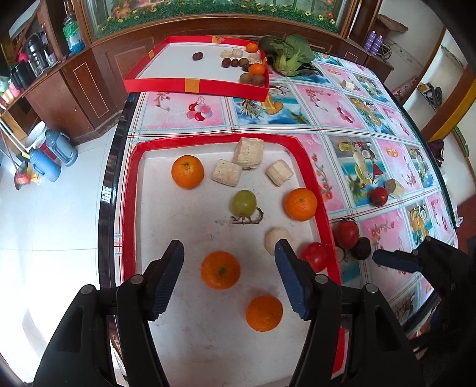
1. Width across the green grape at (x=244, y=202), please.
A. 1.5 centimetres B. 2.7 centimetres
B.
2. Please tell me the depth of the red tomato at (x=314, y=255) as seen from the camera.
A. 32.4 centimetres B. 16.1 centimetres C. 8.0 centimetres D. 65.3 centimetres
B.
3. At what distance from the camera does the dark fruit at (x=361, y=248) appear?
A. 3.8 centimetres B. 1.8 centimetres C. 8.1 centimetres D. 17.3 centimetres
D.
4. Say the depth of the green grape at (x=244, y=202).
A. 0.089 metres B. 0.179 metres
B.
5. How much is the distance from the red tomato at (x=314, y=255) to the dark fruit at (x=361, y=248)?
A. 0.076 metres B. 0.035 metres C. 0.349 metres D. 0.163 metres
A.
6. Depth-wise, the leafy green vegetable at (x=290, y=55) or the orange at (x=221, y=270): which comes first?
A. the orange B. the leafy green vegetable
A.
